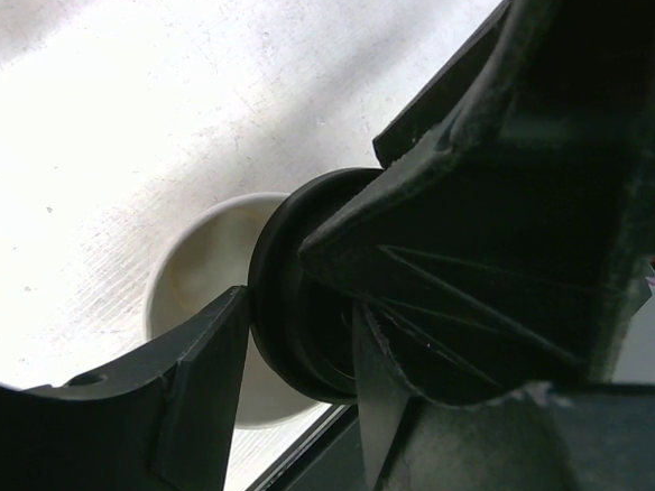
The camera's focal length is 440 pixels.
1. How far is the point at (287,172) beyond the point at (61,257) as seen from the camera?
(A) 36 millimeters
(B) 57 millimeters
A
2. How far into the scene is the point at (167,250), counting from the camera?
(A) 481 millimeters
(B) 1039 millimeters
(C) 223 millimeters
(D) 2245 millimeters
C
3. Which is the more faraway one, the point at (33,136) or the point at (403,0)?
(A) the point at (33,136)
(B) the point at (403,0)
B
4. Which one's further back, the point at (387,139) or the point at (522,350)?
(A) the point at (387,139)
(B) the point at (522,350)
A
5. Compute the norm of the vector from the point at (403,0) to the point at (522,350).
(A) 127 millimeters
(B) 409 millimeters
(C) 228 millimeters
C
